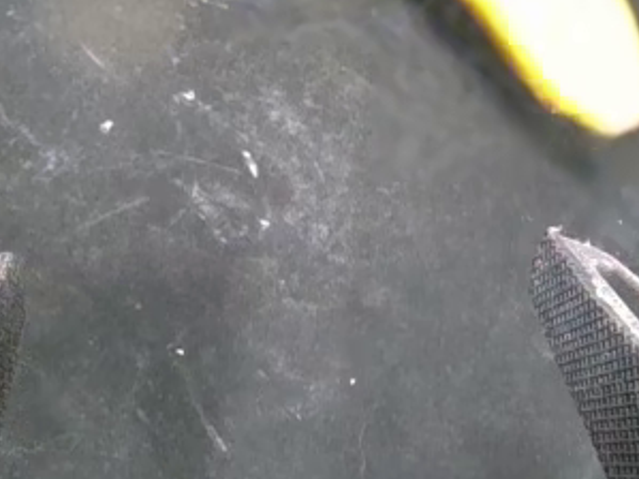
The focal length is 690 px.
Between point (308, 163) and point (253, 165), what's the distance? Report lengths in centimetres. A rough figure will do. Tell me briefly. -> 2 cm or so.
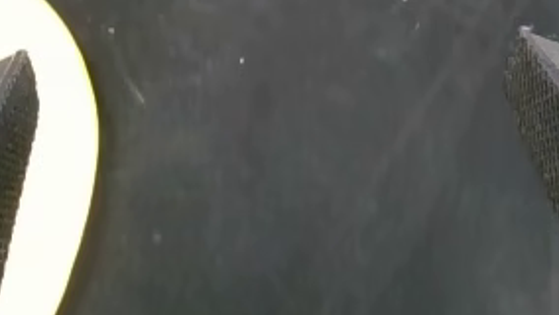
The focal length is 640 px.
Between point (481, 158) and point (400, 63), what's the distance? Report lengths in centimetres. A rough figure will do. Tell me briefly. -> 7 cm or so.
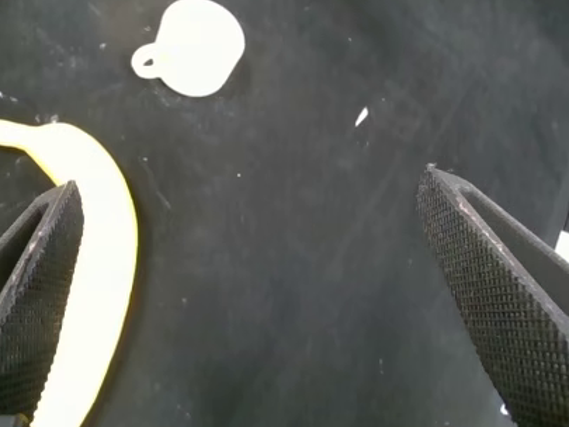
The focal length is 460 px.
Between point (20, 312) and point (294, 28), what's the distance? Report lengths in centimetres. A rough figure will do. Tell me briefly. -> 35 cm or so.
